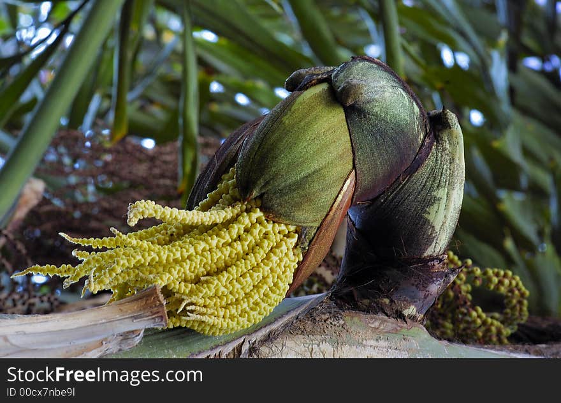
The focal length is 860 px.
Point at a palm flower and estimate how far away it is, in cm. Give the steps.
Location: (292, 201)
Opposite edges: (18, 274), (454, 124)
Span in the image = sqrt((454 - 18)^2 + (274 - 124)^2) = 461 px
Real span ≈ 34.2 cm
Depth = focal length * real span / span in the image = 860 * 34.2 / 461 = 63.8 cm
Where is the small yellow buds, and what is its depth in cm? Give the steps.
Location: (196, 260)
Opposite edges: (20, 273), (301, 260)
Span in the image = sqrt((301 - 20)^2 + (273 - 260)^2) = 281 px
Real span ≈ 20.2 cm
Depth = focal length * real span / span in the image = 860 * 20.2 / 281 = 61.8 cm
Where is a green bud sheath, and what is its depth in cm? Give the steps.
Location: (359, 175)
Opposite edges: (279, 105), (453, 273)
Span in the image = sqrt((453 - 279)^2 + (273 - 105)^2) = 242 px
Real span ≈ 18.6 cm
Depth = focal length * real span / span in the image = 860 * 18.6 / 242 = 66.1 cm
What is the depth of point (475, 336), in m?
0.85
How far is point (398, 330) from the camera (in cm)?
71.2
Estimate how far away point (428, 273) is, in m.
0.73
